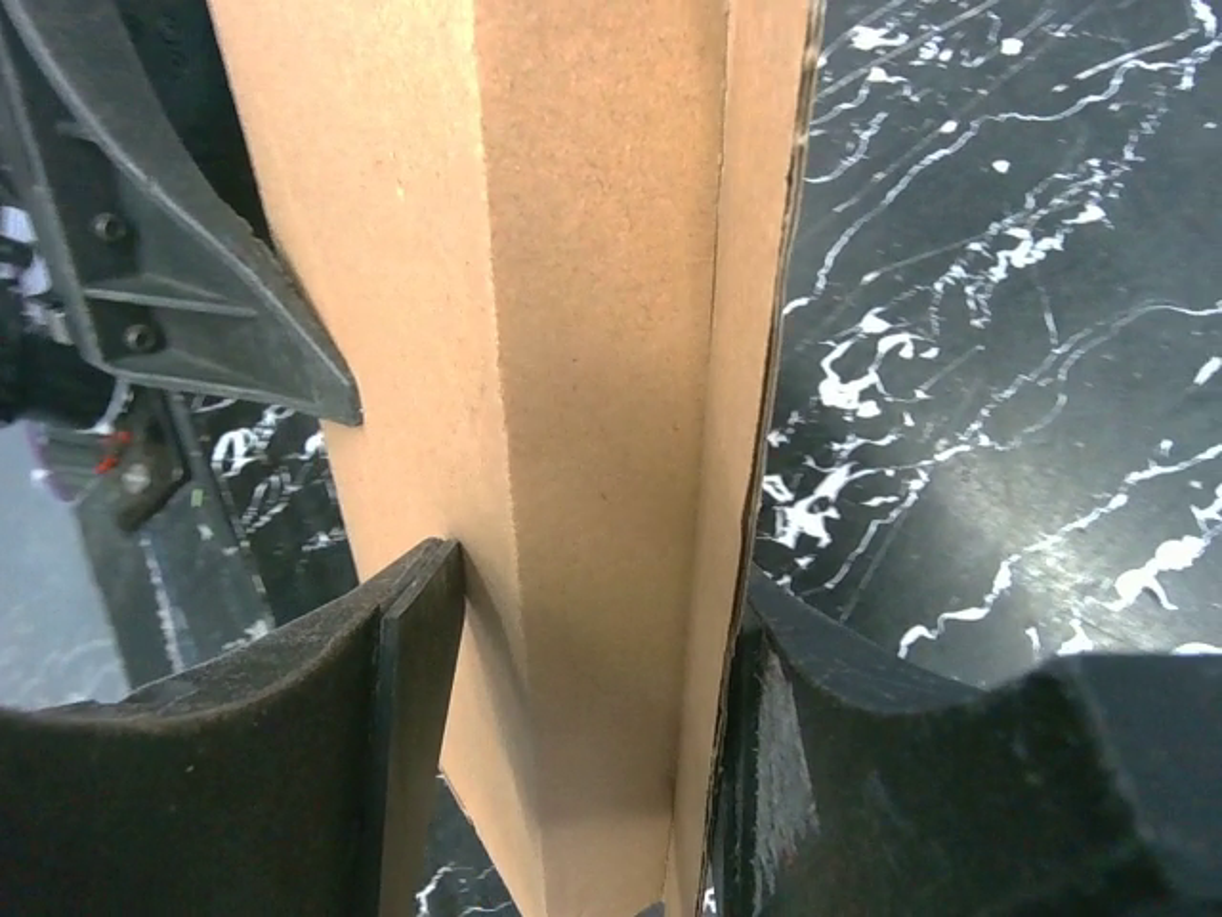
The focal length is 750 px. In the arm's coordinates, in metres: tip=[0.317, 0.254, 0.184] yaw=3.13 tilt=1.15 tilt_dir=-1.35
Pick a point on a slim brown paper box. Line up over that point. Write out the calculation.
Slim brown paper box: pixel (531, 199)
Spot straight below the gripper: (571, 550)
Error right in the picture ≈ 0.030 m, ignoring height (the point only appears left of the landing spot because of the viewpoint)
Error up in the picture ≈ 0.033 m
Picture right, in the arm's axes = (cos(yaw), sin(yaw)) = (cos(3.13), sin(3.13)) = (-1.000, 0.012)
Picture up, in the arm's axes = (-sin(yaw), cos(yaw)) = (-0.012, -1.000)
Move = error right × picture right + error up × picture up = 0.030 × (-1.000, 0.012) + 0.033 × (-0.012, -1.000) = (-0.030, -0.033) m
New position = tip + move = (0.317, 0.254) + (-0.030, -0.033) = (0.287, 0.221) m
Distance to move = √((-0.030)² + (-0.033)²) = 0.045 m
Lined up to begin with (within 0.02 m)? 0.045 ≥ 0.02, so no
